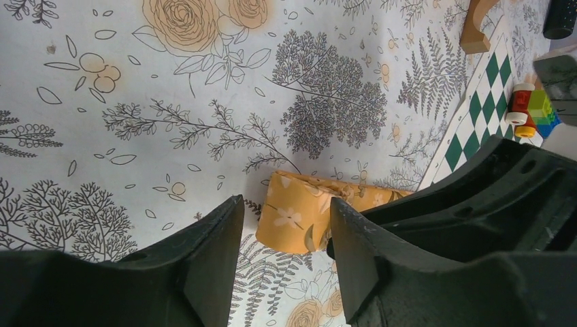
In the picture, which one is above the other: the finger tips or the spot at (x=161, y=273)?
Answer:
The finger tips appear above the spot at (x=161, y=273) in the picture.
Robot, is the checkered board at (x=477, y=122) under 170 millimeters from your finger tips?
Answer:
nope
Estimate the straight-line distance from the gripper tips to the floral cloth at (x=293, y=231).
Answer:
26 millimeters away.
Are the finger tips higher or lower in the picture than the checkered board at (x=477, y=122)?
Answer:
In the picture, the finger tips appear lower than the checkered board at (x=477, y=122).
